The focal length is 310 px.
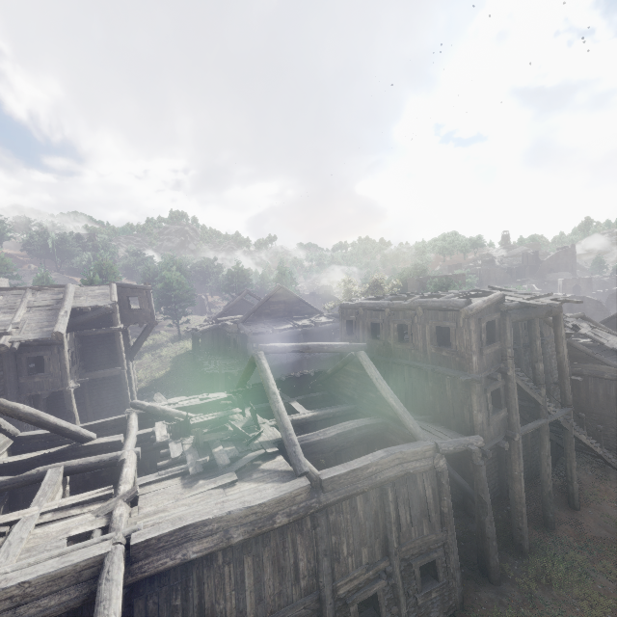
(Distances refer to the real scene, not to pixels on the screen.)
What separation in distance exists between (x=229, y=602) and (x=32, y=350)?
1637 centimetres

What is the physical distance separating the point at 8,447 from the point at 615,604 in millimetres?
23287

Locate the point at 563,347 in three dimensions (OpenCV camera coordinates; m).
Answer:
(12.50, 1.91, 15.12)

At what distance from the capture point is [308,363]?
95.7ft

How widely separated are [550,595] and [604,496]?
814 centimetres

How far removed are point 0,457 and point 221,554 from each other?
412 inches

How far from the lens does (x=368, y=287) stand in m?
32.9

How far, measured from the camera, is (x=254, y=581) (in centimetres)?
773

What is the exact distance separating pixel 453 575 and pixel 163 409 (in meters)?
12.9

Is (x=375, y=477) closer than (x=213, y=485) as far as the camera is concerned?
No

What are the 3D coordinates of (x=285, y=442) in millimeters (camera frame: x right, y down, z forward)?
(-711, 4189, 9680)

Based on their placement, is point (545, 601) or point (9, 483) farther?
point (545, 601)

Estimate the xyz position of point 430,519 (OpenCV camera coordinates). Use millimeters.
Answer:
(4009, 6924, 10141)

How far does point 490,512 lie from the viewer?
450 inches

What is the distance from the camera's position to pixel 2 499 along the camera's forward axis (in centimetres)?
1189

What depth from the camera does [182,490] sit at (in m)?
8.52

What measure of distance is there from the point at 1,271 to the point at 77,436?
5297 cm

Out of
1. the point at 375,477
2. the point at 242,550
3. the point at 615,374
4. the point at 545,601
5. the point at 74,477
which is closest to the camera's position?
the point at 242,550

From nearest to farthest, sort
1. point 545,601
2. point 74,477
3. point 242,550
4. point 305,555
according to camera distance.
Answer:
point 242,550 → point 305,555 → point 545,601 → point 74,477

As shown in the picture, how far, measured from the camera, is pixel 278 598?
26.1 ft

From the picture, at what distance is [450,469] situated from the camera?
13.5 meters

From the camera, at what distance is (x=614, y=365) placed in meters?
19.9
